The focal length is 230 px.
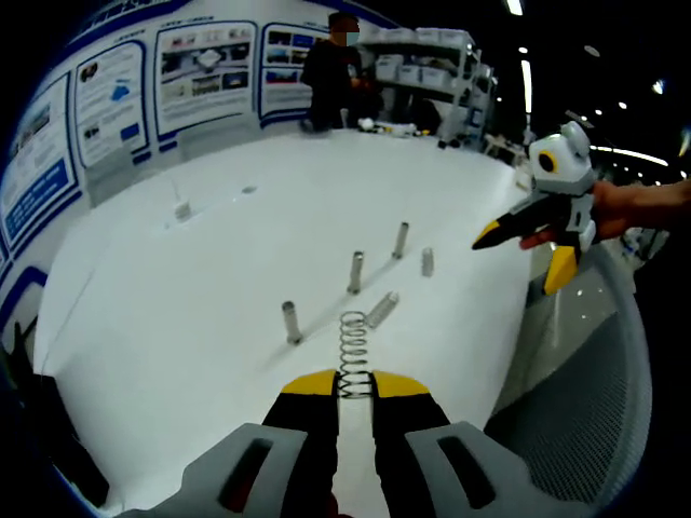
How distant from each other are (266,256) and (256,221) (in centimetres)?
10.5

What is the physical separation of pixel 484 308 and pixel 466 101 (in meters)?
3.241

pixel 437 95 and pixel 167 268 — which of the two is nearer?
pixel 167 268

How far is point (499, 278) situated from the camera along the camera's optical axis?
32.4cm

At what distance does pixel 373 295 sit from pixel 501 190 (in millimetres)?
771

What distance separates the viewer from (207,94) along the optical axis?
4.214 ft

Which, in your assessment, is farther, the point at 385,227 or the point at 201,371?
the point at 385,227

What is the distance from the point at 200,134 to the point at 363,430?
1.151 meters

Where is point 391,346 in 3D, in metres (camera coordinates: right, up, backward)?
(0.045, -0.089, -0.231)

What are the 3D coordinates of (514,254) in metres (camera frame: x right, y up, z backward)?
(0.343, 0.021, -0.387)

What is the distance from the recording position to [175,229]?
35.9 centimetres

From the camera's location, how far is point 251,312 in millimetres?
248

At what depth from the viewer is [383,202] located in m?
0.483

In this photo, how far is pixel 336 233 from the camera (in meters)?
0.378

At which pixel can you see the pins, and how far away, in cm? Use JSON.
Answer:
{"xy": [355, 273], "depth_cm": 26.1}

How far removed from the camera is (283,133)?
213.5 cm

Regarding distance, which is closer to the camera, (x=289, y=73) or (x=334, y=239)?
(x=334, y=239)

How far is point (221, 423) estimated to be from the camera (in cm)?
14.8
